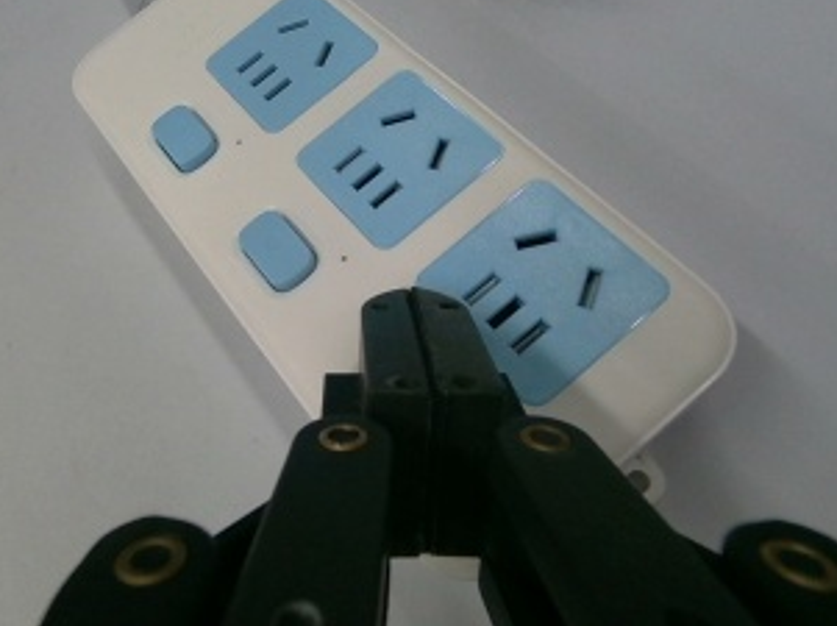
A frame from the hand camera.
Q: What's the depth of the small rounded blue switch button seen at <184, 137> in this frame? Answer in a sentence.
A: Looking through the camera, the small rounded blue switch button seen at <184, 137> is about 14.5 cm away.
Q: camera to the power strip seen at <340, 185> distance pls
Answer in a sentence.
A: In this image, the depth of the power strip seen at <340, 185> is roughly 13.1 cm.
Q: I'm about to grab the small rounded blue switch button seen at <184, 137>. How wide is it? Answer in a sentence.
A: The small rounded blue switch button seen at <184, 137> measures 1.2 cm across.
